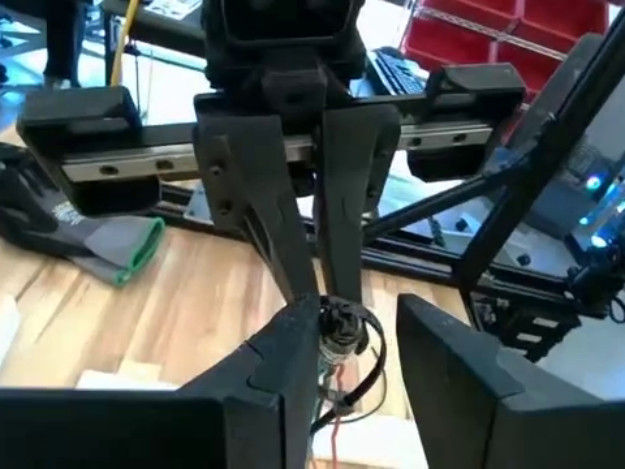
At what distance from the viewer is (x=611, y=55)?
0.467 metres

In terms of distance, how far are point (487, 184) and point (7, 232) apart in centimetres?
61.4

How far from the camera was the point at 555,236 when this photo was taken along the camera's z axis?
208.8cm

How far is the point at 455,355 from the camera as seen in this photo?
0.072m

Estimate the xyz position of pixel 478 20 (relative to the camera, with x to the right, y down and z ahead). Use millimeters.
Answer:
(954, -1230, 2396)

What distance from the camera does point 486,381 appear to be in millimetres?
62

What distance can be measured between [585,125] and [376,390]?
41.1cm

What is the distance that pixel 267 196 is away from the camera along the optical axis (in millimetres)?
150

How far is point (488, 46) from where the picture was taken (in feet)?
8.057

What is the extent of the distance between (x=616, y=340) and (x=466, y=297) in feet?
6.226

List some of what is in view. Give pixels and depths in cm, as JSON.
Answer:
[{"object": "green cuff", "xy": [146, 250], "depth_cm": 53.0}]

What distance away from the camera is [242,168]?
0.148 m

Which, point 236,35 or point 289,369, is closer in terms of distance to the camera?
point 289,369

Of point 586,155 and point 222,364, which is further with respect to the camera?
point 586,155

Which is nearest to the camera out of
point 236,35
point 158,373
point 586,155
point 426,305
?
point 426,305

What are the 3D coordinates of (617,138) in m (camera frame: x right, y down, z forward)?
(1.360, -0.426, 1.835)

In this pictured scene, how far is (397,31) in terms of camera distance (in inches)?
111.26

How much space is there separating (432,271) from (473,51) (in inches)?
89.98
